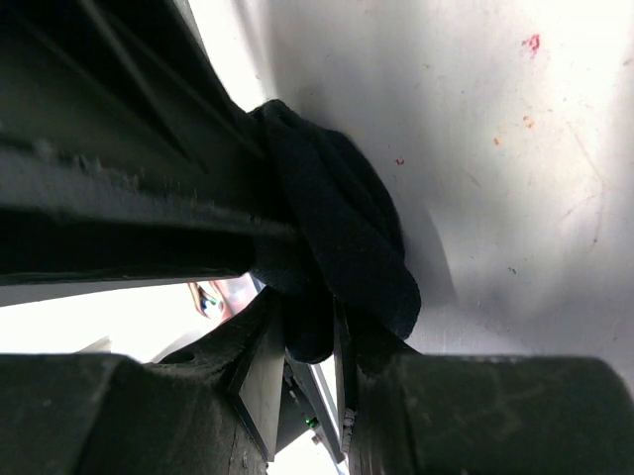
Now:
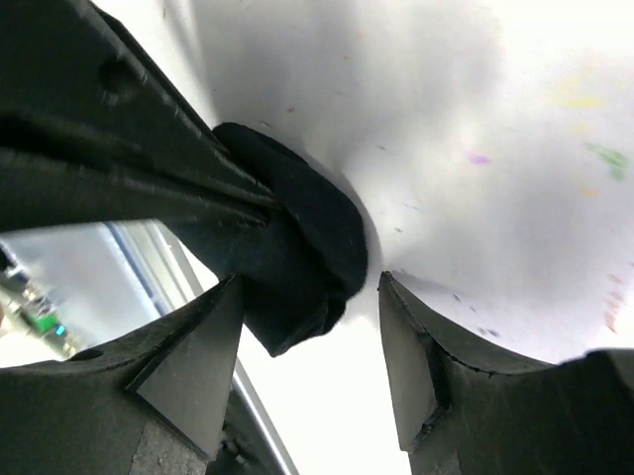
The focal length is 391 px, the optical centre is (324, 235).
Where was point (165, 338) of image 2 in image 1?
on the gripper
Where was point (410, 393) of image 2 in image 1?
on the gripper
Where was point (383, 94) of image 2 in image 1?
[541, 218]
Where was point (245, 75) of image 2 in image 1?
[350, 96]
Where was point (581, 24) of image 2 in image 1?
out of view
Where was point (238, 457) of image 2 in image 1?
[291, 391]
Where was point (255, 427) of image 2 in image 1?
[310, 375]
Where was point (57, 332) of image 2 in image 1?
hidden
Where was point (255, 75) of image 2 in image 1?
[363, 102]
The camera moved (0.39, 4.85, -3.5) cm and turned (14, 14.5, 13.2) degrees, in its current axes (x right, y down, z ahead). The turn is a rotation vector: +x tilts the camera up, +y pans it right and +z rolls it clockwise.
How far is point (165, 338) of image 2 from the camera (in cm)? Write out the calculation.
Same point in image 1: it moves with the camera, so can't triangulate
Depth by eye ≈ 8.6 cm
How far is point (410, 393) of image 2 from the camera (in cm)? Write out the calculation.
Same point in image 1: it moves with the camera, so can't triangulate
Depth by eye ≈ 9.4 cm
